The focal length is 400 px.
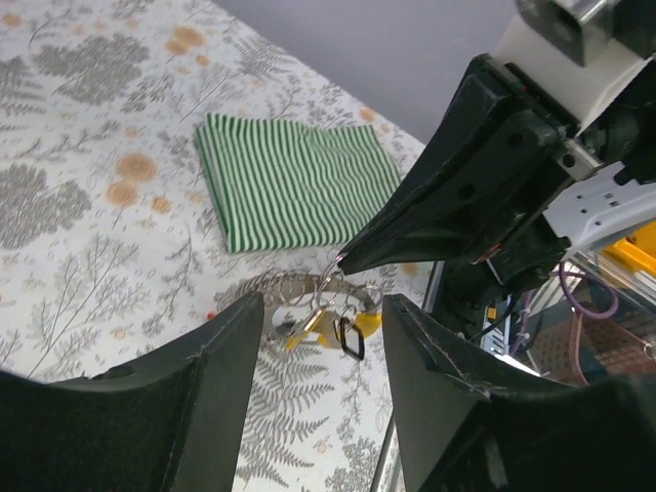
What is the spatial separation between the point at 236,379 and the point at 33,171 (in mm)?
394

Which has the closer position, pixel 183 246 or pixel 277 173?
pixel 183 246

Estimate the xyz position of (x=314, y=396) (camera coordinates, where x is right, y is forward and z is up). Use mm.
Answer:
(-16, 381, -139)

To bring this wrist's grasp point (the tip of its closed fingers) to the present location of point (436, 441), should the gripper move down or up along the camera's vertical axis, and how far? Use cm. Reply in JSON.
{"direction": "down", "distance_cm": 2.1}

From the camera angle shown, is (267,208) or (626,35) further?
(267,208)

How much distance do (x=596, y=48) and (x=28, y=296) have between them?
1.341 feet

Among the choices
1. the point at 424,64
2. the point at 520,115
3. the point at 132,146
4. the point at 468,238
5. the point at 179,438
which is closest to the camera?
the point at 179,438

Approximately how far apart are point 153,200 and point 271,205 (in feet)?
0.419

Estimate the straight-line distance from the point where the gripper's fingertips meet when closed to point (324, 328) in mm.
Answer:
85

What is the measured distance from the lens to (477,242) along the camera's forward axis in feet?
0.775

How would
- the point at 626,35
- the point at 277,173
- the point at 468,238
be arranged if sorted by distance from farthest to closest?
the point at 277,173 > the point at 468,238 > the point at 626,35

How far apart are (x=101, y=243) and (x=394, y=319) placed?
340 millimetres

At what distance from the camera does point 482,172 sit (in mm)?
190

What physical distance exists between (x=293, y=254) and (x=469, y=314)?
0.236 metres

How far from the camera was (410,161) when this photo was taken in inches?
25.99

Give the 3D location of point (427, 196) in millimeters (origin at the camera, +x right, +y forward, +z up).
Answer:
(51, 210, 29)

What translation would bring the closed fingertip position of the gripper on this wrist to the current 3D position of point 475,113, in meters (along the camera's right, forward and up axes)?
(0.073, 0.039, 0.084)

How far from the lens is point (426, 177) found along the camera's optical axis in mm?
208

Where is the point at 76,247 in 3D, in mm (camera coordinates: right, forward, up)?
(-233, 362, 3)

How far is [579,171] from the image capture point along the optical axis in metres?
0.177

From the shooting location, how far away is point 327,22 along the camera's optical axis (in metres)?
0.672

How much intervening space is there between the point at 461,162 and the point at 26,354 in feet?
1.121

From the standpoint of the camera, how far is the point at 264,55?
65.0 centimetres

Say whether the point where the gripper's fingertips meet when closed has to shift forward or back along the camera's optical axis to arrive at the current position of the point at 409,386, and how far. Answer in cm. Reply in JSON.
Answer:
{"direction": "back", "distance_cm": 4.1}

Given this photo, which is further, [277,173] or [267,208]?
[277,173]

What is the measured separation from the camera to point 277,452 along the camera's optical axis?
342 millimetres

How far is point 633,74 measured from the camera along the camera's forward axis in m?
0.162
